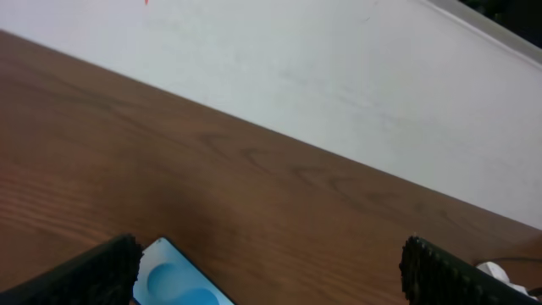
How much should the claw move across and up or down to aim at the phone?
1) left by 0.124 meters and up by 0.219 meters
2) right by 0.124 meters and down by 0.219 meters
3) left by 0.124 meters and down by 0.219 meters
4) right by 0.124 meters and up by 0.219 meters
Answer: 3
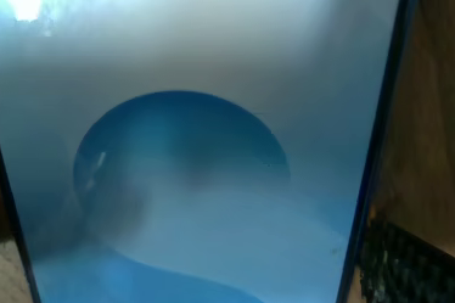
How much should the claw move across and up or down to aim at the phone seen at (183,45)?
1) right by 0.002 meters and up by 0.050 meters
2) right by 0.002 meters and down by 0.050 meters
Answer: 1
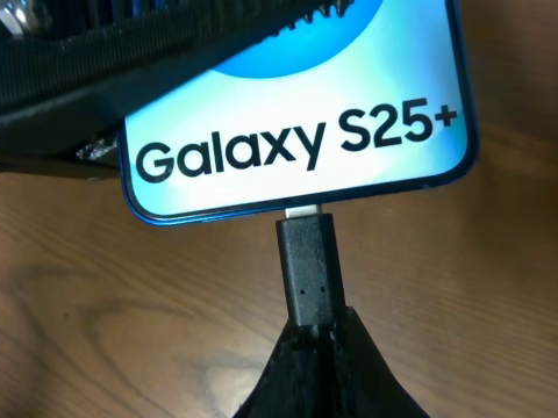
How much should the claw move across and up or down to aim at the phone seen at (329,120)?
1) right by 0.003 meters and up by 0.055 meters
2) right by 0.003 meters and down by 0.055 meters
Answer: 1
